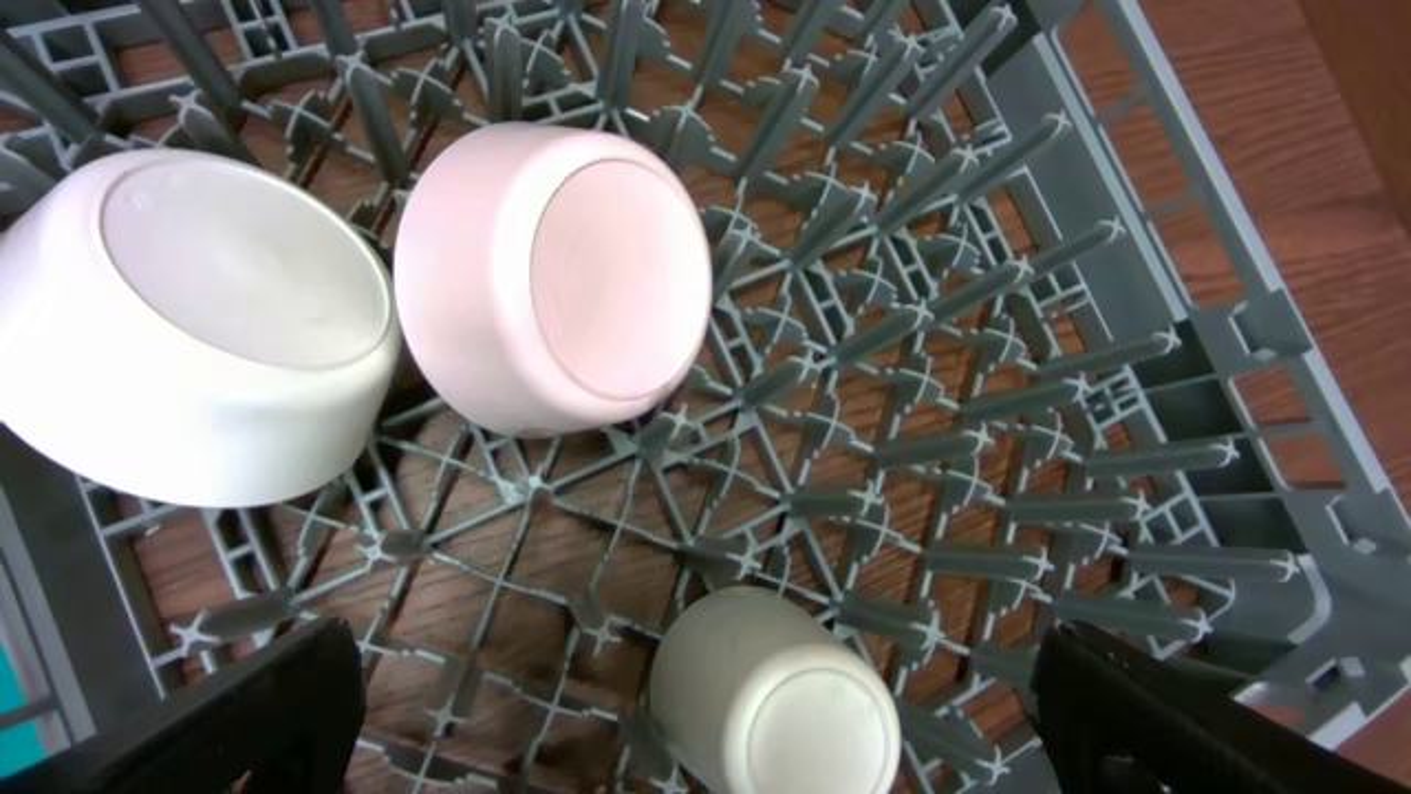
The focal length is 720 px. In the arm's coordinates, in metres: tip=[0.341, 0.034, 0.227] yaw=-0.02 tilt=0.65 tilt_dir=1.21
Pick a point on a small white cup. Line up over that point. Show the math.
Small white cup: pixel (203, 340)
Where the gripper would land: (573, 560)
Error right in the picture ≈ -0.109 m
Error up in the picture ≈ 0.064 m
Picture right, in the arm's axes = (cos(yaw), sin(yaw)) = (cos(-0.02), sin(-0.02)) = (1.000, -0.020)
Picture up, in the arm's axes = (-sin(yaw), cos(yaw)) = (0.020, 1.000)
Move = error right · picture right + error up · picture up = -0.109 · (1.000, -0.020) + 0.064 · (0.020, 1.000) = (-0.108, 0.066) m
New position = tip + move = (0.341, 0.034) + (-0.108, 0.066) = (0.233, 0.100) m
Distance to move = √((-0.108)² + 0.066²) = 0.127 m
Lined up to begin with (within 0.02 m)? 0.127 ≥ 0.02, so no
